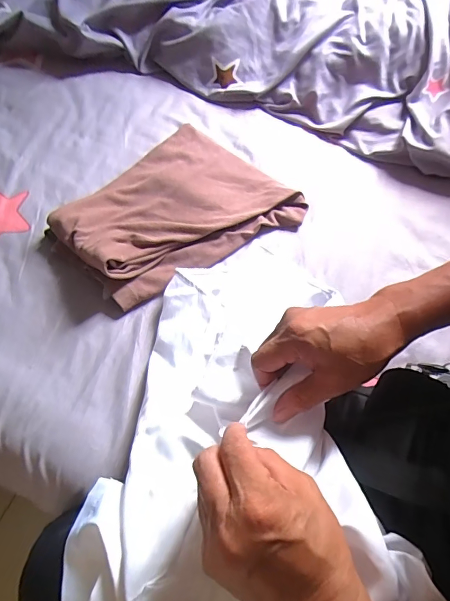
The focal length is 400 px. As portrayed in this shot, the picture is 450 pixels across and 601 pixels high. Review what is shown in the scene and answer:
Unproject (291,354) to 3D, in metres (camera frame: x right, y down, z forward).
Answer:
(0.055, 0.045, 0.333)

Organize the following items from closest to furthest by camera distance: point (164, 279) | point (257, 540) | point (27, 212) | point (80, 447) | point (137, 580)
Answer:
point (257, 540), point (137, 580), point (80, 447), point (164, 279), point (27, 212)

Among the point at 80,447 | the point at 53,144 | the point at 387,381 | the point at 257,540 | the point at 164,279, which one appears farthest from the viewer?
the point at 53,144

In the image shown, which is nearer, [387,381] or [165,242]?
[387,381]

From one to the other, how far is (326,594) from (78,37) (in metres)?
0.90

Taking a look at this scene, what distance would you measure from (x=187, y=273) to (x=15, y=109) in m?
0.49

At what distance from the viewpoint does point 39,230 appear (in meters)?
0.61

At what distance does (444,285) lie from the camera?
0.33 metres

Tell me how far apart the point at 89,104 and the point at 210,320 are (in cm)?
51.6

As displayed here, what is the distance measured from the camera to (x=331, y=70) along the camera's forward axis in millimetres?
696

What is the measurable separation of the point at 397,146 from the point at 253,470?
0.61m

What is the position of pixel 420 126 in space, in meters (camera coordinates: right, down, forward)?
(0.316, -0.282, 0.654)

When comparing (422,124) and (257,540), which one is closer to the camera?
(257,540)

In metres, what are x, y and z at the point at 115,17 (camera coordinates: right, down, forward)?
(-0.205, -0.528, 0.754)

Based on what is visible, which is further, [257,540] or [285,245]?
[285,245]

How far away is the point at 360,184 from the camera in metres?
0.66

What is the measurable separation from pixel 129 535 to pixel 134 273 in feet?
1.05

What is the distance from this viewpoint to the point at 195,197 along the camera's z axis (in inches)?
24.16

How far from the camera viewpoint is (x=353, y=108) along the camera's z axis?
68.7 cm

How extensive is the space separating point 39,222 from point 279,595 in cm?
56.9

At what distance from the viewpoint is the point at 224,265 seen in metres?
0.58

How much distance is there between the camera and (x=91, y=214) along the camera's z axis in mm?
578

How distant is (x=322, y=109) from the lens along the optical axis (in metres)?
0.71
